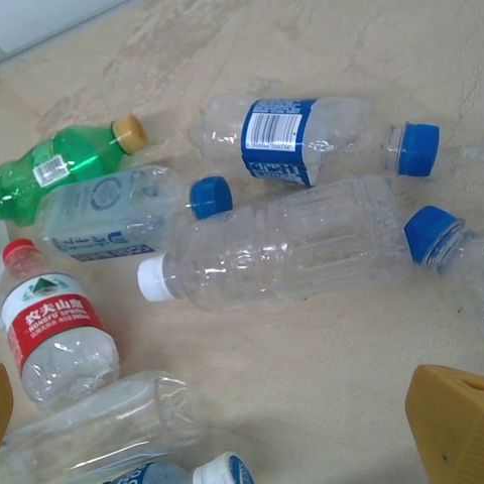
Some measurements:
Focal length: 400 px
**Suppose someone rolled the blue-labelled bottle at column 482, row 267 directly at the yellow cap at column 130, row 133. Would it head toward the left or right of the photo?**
left

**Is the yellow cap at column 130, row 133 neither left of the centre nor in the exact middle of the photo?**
no

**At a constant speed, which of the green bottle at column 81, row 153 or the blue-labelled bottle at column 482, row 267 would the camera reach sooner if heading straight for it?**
the blue-labelled bottle

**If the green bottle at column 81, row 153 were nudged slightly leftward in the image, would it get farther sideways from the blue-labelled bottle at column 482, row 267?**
yes

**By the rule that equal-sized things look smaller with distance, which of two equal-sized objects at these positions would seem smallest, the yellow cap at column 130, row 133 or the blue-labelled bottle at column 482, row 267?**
the yellow cap

